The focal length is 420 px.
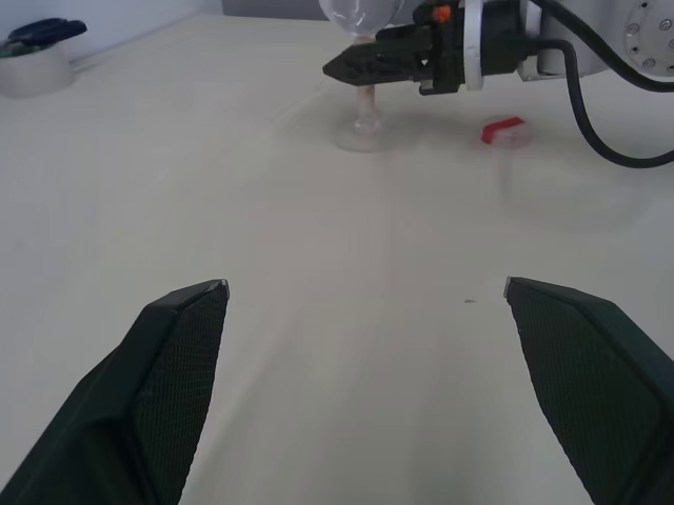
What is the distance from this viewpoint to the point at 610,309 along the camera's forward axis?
7.4cm

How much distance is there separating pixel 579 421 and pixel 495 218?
0.209 m

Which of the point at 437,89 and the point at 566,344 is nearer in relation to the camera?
the point at 566,344

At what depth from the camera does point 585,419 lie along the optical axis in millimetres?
72

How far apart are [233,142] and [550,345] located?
1.115 ft

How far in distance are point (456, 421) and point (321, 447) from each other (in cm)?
5.5

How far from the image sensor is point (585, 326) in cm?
7.3

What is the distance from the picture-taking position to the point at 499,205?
27.6 centimetres

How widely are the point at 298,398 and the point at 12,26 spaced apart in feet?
2.094

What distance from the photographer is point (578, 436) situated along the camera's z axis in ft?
0.243

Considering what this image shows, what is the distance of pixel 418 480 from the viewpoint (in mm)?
153

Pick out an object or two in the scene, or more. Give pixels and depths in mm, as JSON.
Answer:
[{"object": "red cap", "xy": [504, 130], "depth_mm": 347}]

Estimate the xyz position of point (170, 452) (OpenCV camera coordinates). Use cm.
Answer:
(-2.8, 3.3, 6.7)

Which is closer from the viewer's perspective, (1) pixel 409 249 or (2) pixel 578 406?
(2) pixel 578 406

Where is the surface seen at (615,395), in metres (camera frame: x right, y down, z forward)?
(0.044, 0.023, 0.065)

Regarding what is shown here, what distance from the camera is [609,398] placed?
66mm

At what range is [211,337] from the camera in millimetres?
91
